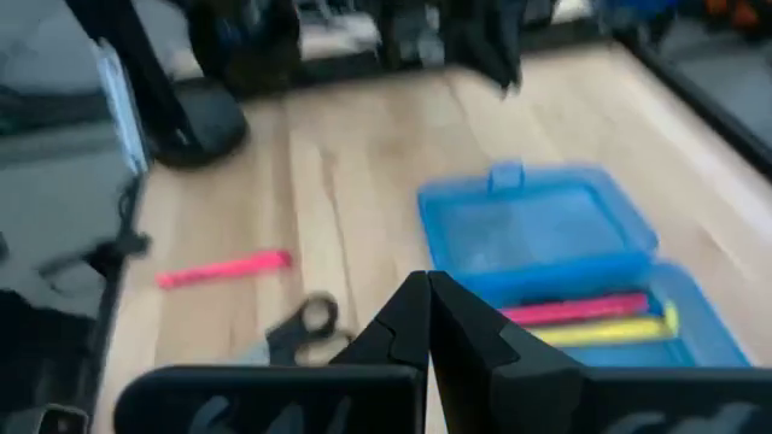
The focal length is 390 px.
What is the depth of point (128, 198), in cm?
44.3
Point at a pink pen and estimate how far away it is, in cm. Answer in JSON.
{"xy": [272, 259], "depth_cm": 38.9}
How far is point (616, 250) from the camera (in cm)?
38.5
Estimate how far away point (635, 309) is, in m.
0.343
